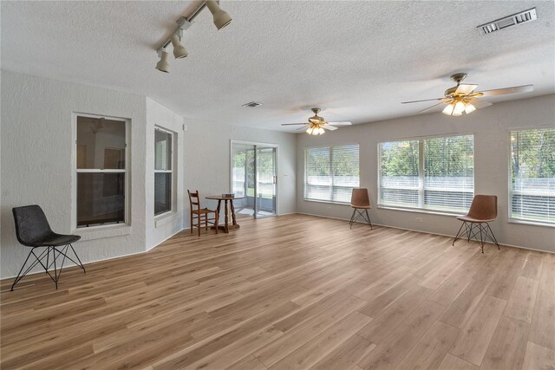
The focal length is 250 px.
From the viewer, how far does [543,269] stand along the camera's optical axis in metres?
3.35

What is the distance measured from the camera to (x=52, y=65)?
293cm

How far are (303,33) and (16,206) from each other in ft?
13.1

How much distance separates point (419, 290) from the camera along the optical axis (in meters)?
2.76

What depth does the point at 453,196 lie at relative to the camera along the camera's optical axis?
16.9ft

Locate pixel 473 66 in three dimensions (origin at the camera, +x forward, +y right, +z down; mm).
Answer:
(3010, 2380, -1440)

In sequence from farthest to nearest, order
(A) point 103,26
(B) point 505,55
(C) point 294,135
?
(C) point 294,135 > (B) point 505,55 > (A) point 103,26

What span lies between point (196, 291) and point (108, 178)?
2.41 metres

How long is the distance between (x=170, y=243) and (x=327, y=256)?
9.36ft

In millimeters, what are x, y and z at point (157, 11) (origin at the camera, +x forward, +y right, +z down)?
(1977, -956, -1380)

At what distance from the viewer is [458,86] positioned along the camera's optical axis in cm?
315

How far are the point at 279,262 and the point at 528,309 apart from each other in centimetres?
270

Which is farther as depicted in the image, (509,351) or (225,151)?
(225,151)

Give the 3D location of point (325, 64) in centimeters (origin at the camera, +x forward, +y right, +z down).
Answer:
(294, 57, -143)

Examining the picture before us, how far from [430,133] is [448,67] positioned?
2639 mm

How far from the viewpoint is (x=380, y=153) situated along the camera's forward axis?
6.23 m

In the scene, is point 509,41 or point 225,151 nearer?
point 509,41

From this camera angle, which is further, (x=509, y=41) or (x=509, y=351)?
(x=509, y=41)

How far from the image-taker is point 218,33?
2.29 m

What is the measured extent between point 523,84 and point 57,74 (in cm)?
642

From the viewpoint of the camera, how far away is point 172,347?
1.85 meters

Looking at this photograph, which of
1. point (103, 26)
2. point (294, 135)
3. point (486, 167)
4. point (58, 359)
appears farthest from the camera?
point (294, 135)

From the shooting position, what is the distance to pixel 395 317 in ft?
7.37
